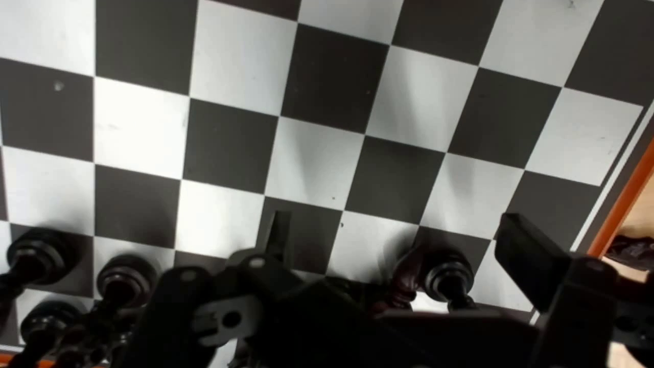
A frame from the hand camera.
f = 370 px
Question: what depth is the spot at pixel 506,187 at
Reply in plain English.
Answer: Estimated at 18.4 centimetres.

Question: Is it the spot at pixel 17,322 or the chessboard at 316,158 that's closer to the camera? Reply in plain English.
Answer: Pretty sure it's the chessboard at 316,158.

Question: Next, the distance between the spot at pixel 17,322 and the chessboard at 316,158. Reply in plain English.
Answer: Roughly 19.0 centimetres.

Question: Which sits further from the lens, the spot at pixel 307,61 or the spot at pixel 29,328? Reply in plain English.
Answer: That's the spot at pixel 29,328.

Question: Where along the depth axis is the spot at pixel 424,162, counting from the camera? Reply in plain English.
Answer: The depth is 17.8 centimetres.

